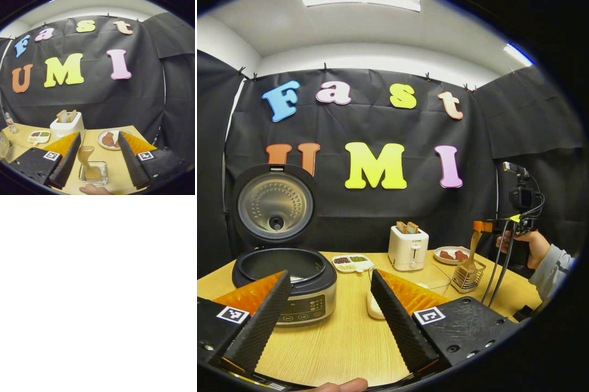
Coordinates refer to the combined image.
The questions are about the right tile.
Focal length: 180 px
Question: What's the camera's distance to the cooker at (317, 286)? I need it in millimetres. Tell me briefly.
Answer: Roughly 229 mm from the viewpoint.

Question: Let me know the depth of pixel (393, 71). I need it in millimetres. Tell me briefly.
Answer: Roughly 912 mm.

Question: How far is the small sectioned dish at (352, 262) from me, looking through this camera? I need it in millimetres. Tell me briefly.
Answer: I'd say 602 mm.

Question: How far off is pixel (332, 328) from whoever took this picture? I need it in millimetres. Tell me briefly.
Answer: Around 238 mm.

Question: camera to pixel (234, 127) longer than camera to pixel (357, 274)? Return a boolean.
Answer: True

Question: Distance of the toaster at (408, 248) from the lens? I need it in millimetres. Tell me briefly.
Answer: About 564 mm from the camera.

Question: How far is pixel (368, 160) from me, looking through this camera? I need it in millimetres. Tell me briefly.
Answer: Roughly 874 mm from the viewpoint.

